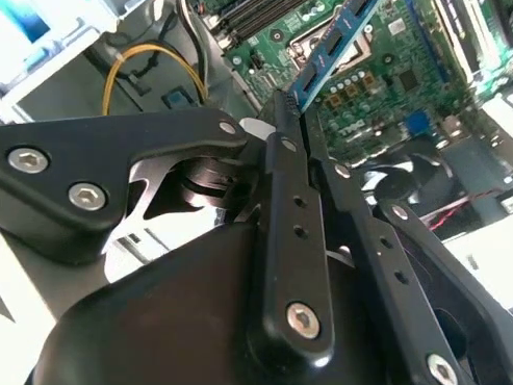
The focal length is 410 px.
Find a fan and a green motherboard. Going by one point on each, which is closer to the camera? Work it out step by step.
Fan: pixel (411, 174), depth: about 34.2 cm
Green motherboard: pixel (407, 81), depth: about 39.1 cm
Compare the depths: 34.2 < 39.1
Answer: fan
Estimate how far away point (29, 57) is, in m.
0.23
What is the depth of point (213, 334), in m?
0.07
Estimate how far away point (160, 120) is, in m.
0.10
